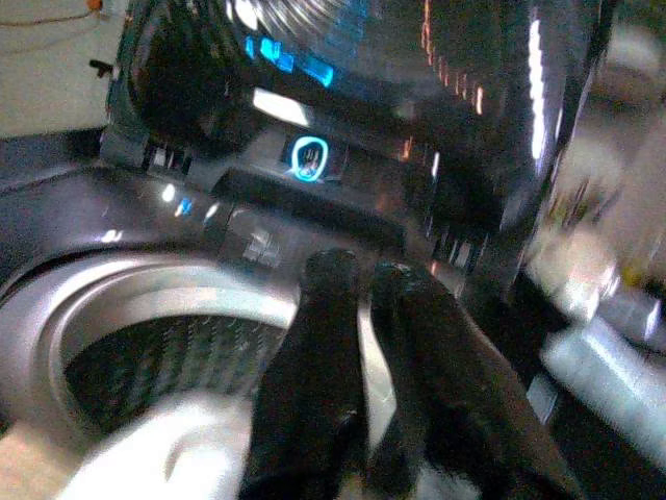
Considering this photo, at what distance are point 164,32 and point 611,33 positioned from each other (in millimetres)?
447

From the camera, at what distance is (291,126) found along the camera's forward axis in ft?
1.46

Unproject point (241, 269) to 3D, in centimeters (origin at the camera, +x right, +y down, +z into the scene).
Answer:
(-11.3, 3.0, 52.2)

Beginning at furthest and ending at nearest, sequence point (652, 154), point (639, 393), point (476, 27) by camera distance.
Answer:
1. point (652, 154)
2. point (476, 27)
3. point (639, 393)

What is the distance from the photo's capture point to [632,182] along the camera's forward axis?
3.602ft

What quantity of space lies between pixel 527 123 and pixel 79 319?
0.46 metres

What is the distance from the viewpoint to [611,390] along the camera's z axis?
0.27m

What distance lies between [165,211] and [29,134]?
148mm

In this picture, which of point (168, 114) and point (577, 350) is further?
point (168, 114)

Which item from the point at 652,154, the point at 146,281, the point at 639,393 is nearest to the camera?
the point at 639,393

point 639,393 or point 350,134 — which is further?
point 350,134

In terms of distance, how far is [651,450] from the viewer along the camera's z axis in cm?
22.9

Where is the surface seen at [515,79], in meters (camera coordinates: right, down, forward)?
(0.169, -0.153, 0.384)

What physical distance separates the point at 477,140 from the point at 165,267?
0.38 metres

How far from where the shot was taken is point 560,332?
1.089ft

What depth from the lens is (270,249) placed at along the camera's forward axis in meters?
0.50

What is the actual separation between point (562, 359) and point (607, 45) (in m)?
0.32

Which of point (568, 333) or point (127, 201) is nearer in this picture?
point (568, 333)

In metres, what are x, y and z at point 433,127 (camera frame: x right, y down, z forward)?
(0.098, -0.114, 0.406)

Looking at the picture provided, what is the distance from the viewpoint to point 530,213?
1.418ft

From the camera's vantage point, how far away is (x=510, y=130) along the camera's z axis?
39.7 centimetres

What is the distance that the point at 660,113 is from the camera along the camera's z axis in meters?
1.03

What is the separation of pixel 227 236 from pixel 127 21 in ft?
0.79
